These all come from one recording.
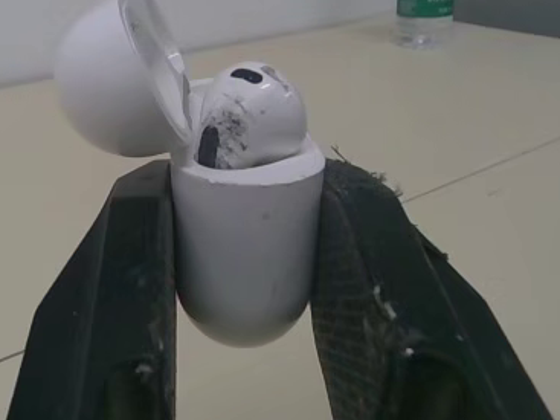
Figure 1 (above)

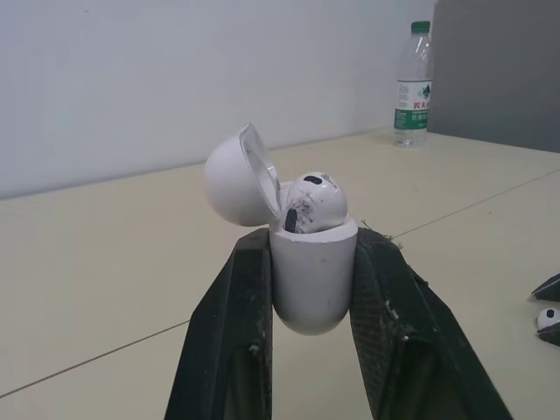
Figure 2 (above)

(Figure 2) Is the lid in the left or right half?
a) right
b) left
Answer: a)
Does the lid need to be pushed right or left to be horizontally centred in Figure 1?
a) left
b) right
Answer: b)
